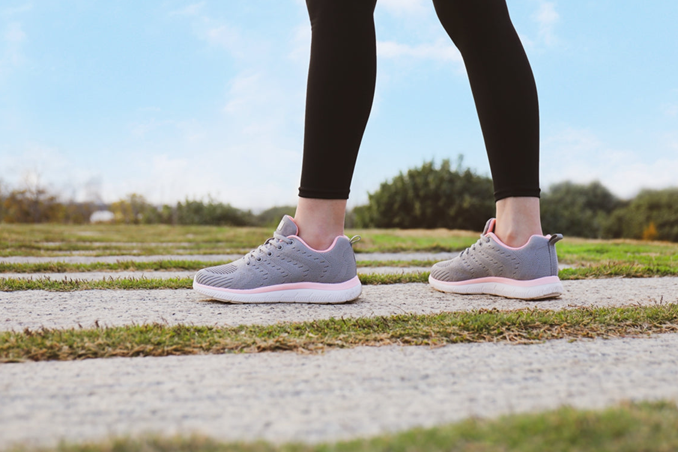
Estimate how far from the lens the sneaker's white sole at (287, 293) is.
110.4 cm

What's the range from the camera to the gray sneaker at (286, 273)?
111.1 cm

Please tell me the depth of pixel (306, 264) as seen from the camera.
111.3 cm

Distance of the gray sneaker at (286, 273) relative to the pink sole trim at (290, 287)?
2.4 cm

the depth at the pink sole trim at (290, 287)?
111.0 cm

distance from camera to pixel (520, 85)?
118.4 cm

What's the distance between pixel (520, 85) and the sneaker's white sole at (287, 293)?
52.2 cm

